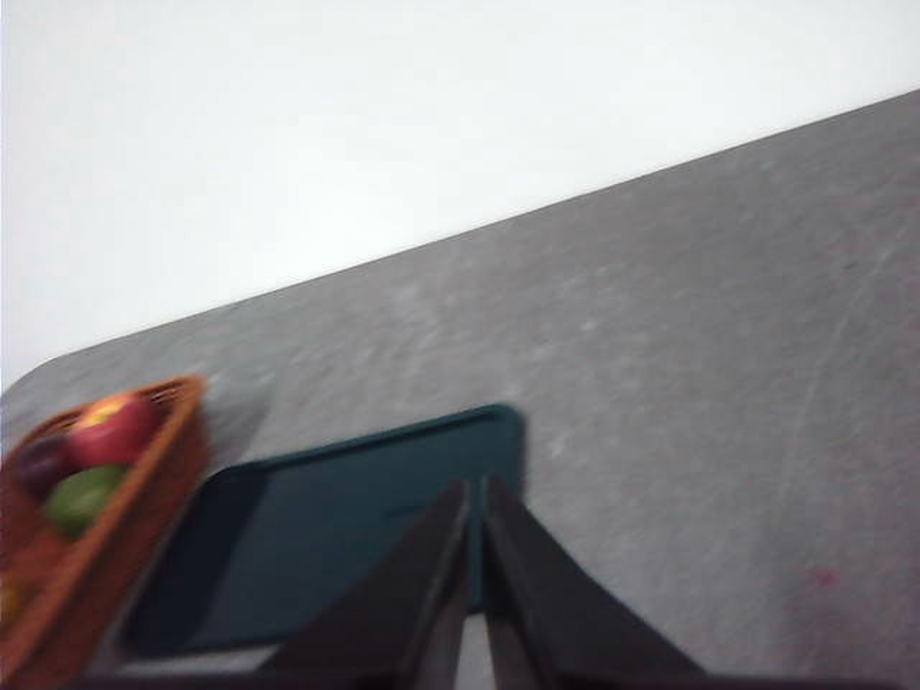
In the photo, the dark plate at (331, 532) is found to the left of the gripper.
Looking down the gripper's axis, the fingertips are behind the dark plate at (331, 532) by 25 centimetres.
